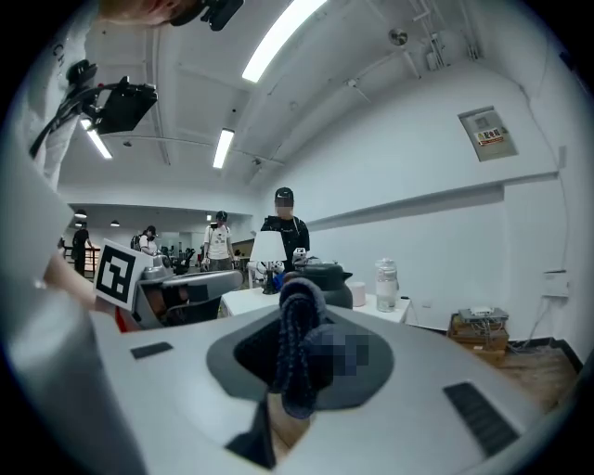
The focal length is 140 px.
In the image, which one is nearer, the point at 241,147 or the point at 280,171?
the point at 241,147

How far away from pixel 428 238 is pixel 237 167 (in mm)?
4215

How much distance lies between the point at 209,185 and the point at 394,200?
4.27 meters

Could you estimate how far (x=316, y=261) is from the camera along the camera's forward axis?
2389mm

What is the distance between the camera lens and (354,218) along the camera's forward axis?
75.25 inches

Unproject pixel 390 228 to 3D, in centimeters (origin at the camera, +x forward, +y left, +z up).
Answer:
(150.7, -106.6, 8.7)

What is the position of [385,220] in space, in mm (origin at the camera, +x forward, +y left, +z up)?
(1551, -1032, 191)

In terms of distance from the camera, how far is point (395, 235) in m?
1.46

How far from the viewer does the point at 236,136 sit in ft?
7.98

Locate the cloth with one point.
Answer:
[299, 346]

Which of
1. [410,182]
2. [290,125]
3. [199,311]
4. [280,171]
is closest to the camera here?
[199,311]

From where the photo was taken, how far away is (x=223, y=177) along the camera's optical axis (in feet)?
11.87

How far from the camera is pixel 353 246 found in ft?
6.32

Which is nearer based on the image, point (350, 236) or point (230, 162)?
point (350, 236)

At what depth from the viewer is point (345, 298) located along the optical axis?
10.84 inches

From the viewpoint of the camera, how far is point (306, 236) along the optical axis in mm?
1275

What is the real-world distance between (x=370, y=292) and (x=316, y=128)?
290.0cm

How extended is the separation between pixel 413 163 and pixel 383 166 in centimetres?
35.7
